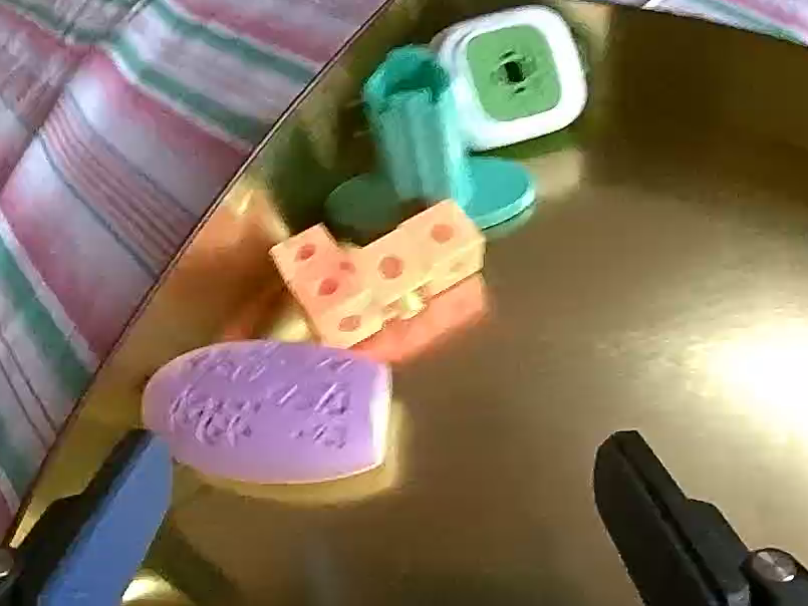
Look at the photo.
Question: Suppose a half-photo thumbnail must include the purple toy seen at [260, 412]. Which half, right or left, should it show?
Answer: left

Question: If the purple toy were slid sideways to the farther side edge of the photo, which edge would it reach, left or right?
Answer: right

